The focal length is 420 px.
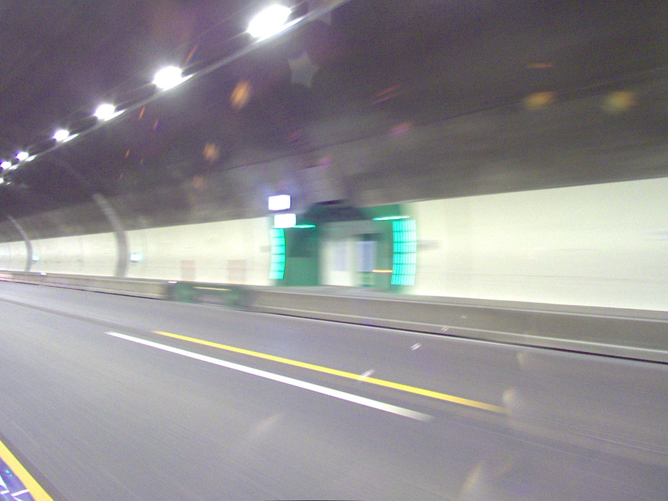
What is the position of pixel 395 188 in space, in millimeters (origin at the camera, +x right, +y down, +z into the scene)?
(1993, -1947, 13547)

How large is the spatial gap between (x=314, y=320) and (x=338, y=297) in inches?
288

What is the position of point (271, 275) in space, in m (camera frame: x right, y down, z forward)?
(-2.74, 1.07, 18.03)

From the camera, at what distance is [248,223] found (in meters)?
18.6

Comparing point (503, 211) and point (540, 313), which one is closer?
point (540, 313)

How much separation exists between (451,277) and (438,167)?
3270 mm

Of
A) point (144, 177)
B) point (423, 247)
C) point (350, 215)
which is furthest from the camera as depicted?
point (144, 177)

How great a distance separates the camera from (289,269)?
17.6 metres

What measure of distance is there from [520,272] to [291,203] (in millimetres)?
8657

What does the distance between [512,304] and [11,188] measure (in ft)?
113

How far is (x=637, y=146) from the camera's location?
31.6 feet

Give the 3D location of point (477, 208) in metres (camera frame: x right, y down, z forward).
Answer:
(4.16, -1.19, 12.29)

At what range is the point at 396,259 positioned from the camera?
1416 centimetres

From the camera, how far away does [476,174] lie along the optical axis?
11.9m

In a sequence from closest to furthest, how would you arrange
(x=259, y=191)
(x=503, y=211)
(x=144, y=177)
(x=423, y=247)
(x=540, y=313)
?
(x=540, y=313) < (x=503, y=211) < (x=423, y=247) < (x=259, y=191) < (x=144, y=177)

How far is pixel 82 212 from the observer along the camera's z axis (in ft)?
91.0

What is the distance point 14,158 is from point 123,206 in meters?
7.33

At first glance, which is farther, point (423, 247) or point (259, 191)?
point (259, 191)

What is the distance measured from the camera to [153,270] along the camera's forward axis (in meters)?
24.3

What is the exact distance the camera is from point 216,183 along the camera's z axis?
18210 millimetres

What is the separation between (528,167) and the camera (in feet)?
36.4

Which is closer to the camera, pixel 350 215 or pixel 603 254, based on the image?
pixel 603 254

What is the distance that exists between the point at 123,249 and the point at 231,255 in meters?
11.1
